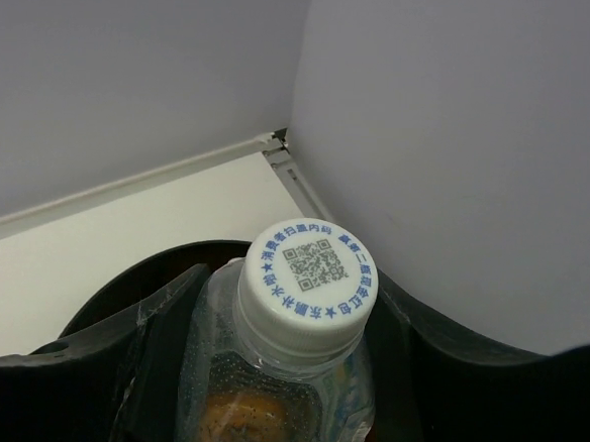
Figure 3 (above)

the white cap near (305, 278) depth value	0.095m
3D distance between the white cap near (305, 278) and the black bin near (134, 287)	0.190m
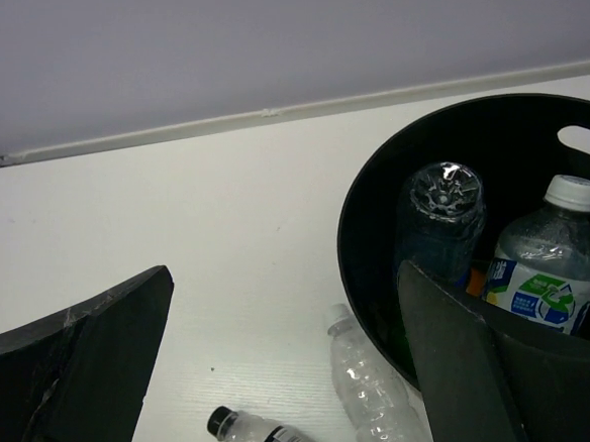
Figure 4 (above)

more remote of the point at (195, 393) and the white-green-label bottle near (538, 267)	the point at (195, 393)
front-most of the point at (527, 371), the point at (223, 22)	the point at (527, 371)
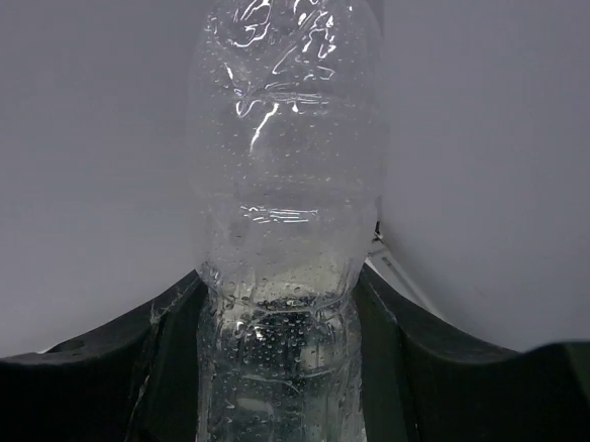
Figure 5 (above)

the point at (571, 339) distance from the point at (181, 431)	0.444m
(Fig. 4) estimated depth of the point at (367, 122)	0.588m
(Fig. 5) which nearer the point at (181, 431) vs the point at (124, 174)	the point at (181, 431)
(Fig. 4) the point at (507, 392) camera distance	0.071m
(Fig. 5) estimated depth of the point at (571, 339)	0.408m
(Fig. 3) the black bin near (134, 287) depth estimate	0.252m
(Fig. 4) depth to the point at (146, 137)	0.720m
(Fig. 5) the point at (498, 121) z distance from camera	0.409m
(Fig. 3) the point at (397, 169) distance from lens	0.473m
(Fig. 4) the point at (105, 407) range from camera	0.099m
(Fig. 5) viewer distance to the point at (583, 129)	0.324m
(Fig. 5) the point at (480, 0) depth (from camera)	0.380m
